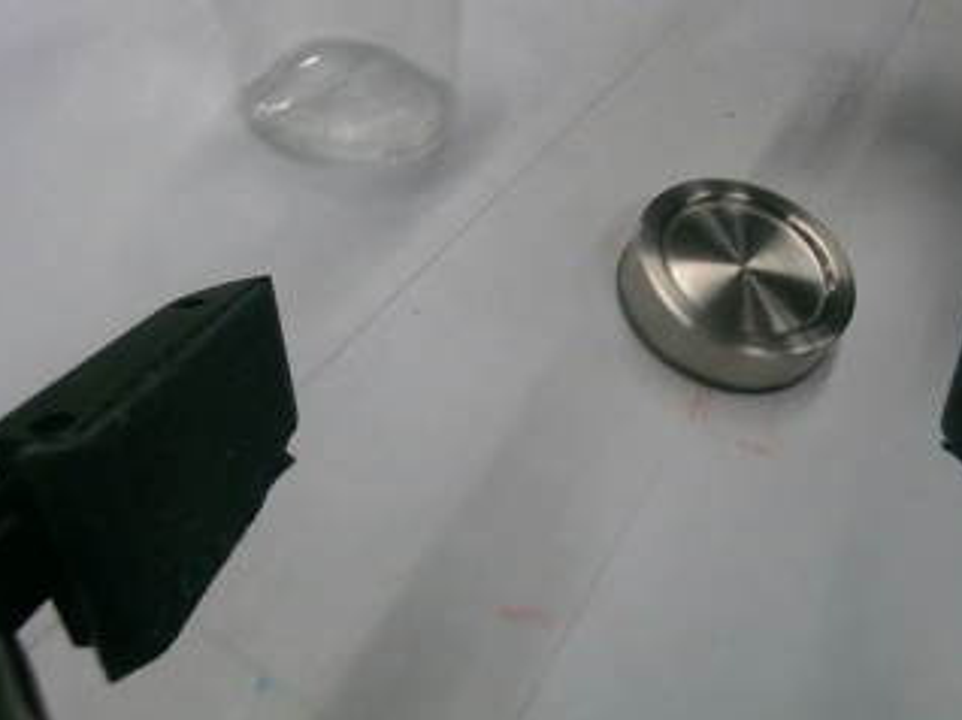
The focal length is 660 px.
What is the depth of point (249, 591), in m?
0.15
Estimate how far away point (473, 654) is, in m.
0.15
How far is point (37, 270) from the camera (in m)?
0.18
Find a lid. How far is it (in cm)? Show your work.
Position in the image: (736, 282)
Edges: (632, 234), (840, 338)
Size in pixels = √((840 - 632)² + (338 - 234)²) = 233 px
Actual size ≈ 7.0 cm
Distance = focal length · actual size / size in pixels = 660 · 7.0 / 233 = 19.8 cm
